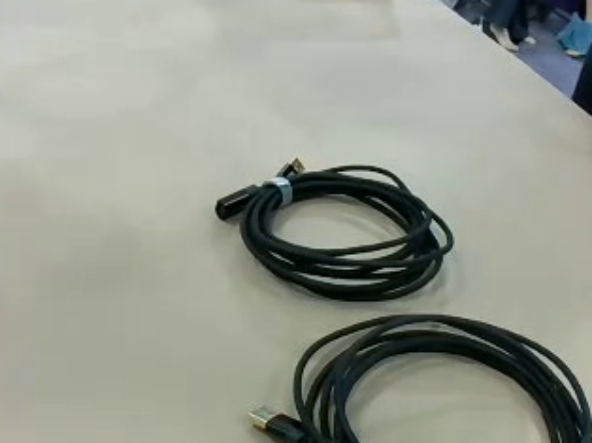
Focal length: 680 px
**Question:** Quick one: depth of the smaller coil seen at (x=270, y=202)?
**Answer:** approx. 46.4 centimeters

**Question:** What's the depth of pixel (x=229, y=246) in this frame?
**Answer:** approx. 44.8 centimeters

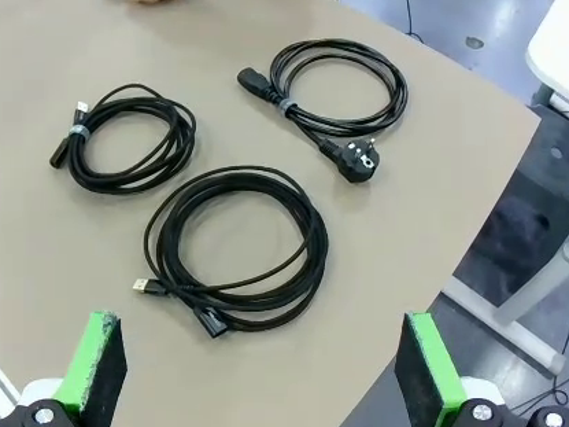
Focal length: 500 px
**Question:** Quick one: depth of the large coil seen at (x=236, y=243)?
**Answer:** approx. 45.2 centimeters

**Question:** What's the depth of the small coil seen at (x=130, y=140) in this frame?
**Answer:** approx. 50.7 centimeters

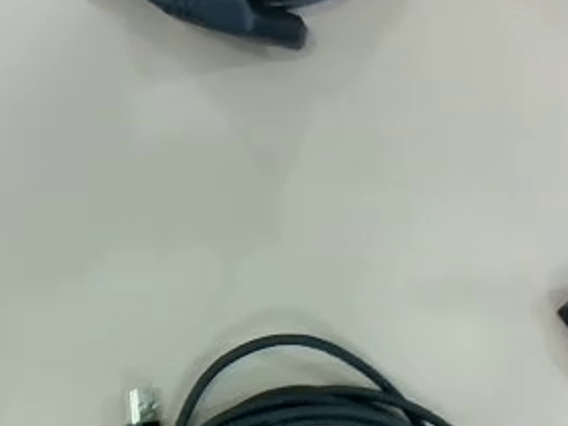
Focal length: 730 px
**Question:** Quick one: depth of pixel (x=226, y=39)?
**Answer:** approx. 31.8 centimeters

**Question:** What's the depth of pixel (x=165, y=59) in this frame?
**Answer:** approx. 31.1 centimeters

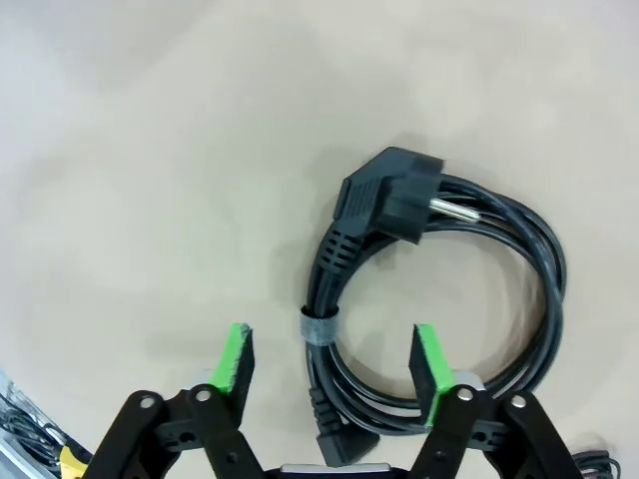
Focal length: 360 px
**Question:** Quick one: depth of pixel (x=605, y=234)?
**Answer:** approx. 16.6 centimeters

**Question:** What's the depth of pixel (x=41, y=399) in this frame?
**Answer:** approx. 23.0 centimeters

